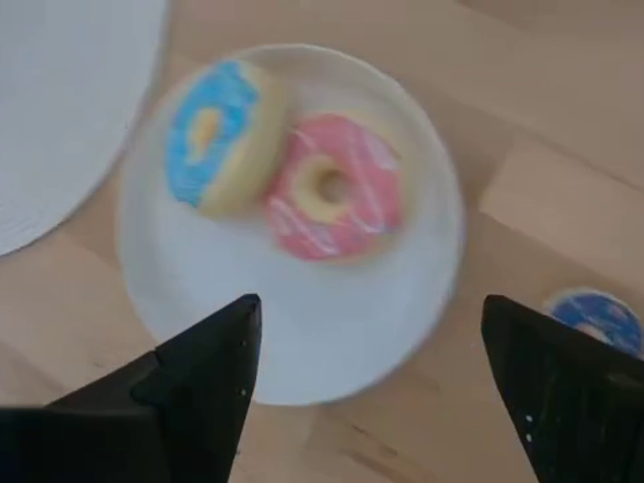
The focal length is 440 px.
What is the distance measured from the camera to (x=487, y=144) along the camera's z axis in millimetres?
228

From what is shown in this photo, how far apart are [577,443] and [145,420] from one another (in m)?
0.069

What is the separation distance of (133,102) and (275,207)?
135 millimetres

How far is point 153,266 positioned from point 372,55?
180mm

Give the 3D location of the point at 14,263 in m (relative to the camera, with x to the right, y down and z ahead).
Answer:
(-0.216, 0.016, 0.312)

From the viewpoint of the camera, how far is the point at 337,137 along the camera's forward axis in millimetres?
218

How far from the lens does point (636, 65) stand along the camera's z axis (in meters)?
0.208

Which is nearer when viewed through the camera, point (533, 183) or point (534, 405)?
point (534, 405)

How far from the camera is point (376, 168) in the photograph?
0.212m

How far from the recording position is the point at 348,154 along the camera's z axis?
8.53 inches

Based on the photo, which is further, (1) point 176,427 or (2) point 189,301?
(2) point 189,301

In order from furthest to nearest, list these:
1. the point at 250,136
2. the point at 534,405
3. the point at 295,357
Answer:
the point at 295,357, the point at 250,136, the point at 534,405

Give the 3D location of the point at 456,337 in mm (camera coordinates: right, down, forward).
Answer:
(74, 52, 233)

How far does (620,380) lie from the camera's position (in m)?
0.063

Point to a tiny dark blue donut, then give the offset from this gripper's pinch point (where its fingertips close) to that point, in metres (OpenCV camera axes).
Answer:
(596,322), offset (0.115, 0.020, 0.090)

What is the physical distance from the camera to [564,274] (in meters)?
0.219

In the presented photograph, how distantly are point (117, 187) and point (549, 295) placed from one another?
0.884 feet

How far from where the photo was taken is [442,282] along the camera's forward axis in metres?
0.212
